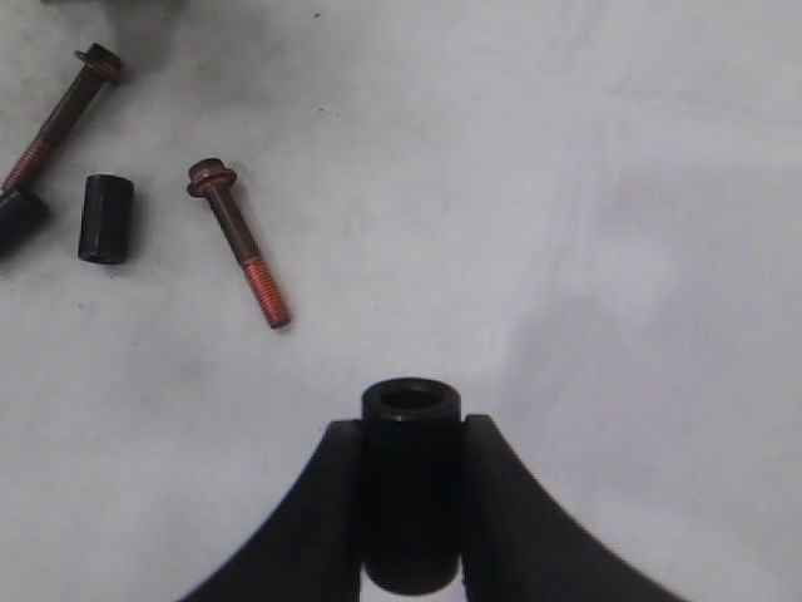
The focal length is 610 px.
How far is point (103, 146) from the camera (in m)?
0.27
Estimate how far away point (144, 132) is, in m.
0.27
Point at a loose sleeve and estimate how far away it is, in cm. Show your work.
Location: (107, 217)
Edges: (102, 264), (112, 175)
Apparent span = √((112 - 102)² + (264 - 175)²) = 90 px
Real span ≈ 3.6 cm
Distance = focal length · real span / apparent span = 610 · 3.6 / 90 = 24.4 cm
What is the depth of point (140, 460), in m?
0.24
